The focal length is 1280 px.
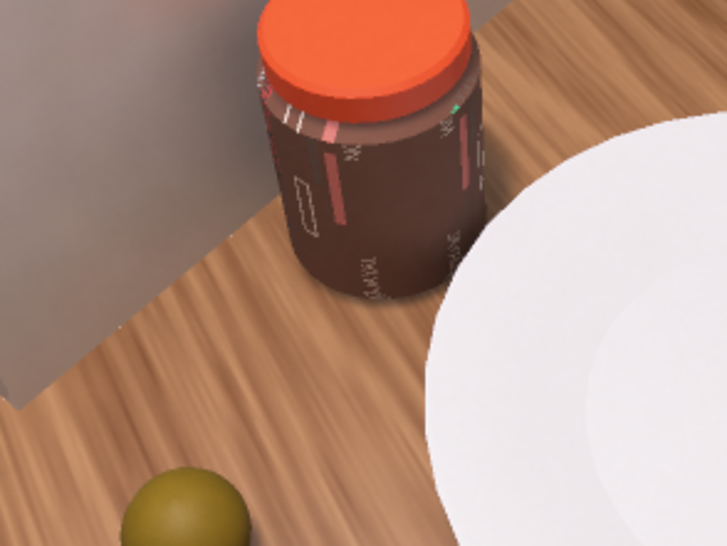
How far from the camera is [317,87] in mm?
399

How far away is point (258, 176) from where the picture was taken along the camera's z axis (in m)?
0.501

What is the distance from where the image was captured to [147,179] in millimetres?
452

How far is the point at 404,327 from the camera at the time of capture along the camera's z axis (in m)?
0.472

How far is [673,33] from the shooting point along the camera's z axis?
55.6 centimetres

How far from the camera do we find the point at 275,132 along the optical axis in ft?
1.407

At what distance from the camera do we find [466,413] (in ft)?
1.396

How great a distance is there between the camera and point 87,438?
1.499 feet
